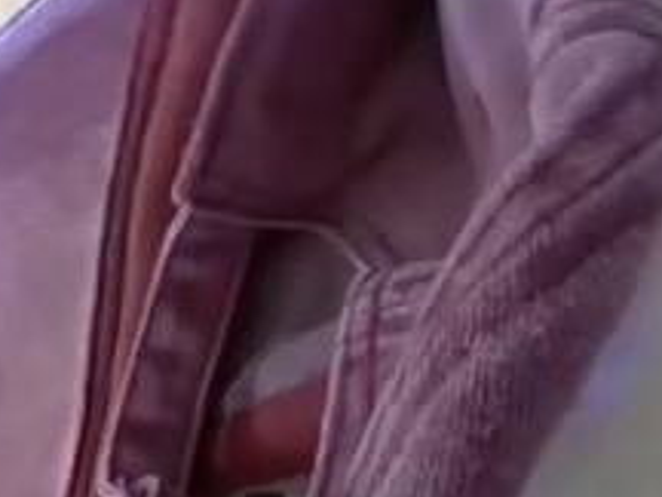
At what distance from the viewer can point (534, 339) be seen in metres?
0.091

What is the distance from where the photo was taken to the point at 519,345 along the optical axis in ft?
0.299

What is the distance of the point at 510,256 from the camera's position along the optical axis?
0.093 metres

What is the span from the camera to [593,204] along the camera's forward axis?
0.093 meters

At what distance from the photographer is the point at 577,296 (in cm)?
9.3
